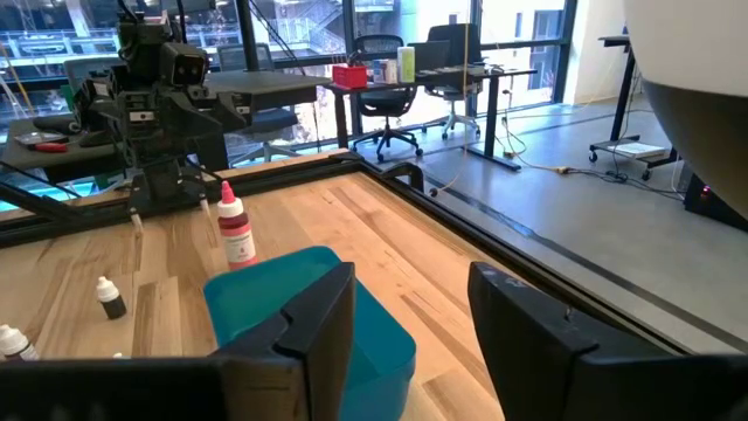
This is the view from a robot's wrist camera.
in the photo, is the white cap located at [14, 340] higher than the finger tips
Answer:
nope
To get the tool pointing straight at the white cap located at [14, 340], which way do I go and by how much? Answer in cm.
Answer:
left 33.9 centimetres, down 17.1 centimetres
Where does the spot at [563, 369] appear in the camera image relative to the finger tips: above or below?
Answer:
below
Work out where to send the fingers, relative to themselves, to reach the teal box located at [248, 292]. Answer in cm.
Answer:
left 13.5 centimetres, down 14.0 centimetres, forward 20.8 centimetres
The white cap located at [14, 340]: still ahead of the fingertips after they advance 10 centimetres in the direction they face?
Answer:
yep
